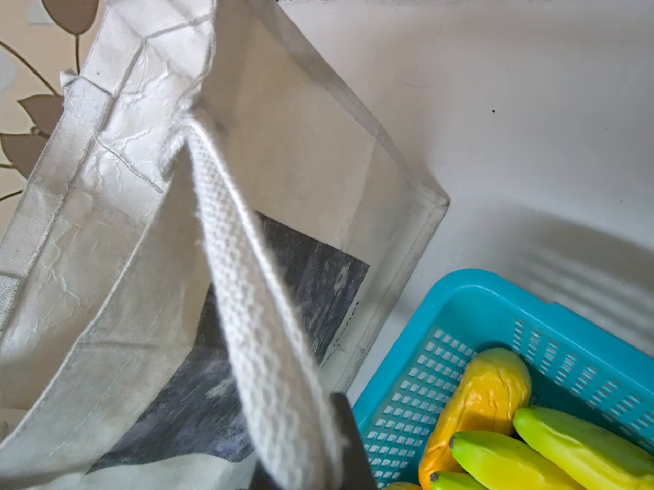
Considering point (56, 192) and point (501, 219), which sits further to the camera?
point (501, 219)

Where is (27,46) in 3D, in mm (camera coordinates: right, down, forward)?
(-447, -278, 486)

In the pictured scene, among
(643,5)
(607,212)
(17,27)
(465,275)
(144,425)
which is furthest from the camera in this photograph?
(17,27)

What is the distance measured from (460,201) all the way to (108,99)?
33.1 centimetres

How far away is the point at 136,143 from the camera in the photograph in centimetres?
26.4

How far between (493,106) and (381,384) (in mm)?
305

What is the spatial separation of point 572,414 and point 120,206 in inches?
15.02

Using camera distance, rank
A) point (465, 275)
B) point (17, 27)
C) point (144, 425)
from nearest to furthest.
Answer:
point (144, 425), point (465, 275), point (17, 27)

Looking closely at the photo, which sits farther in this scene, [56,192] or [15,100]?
[15,100]

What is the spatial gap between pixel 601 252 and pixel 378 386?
21.3cm

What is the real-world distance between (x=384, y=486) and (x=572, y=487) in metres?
0.139

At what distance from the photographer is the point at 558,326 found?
8.41 inches

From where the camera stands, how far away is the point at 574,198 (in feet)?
1.054

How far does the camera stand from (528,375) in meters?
0.280

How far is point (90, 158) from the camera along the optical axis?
260 millimetres

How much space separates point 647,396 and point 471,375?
4.15 inches

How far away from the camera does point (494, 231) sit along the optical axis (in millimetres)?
348

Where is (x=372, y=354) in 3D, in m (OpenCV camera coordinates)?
(0.047, 0.104, 0.376)

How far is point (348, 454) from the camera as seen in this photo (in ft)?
0.243

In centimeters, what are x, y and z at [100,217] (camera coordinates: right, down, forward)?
(-18.1, -2.1, 27.3)

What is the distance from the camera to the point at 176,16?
0.189 m

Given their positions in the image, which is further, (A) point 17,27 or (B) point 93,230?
(A) point 17,27

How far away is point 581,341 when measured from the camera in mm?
207
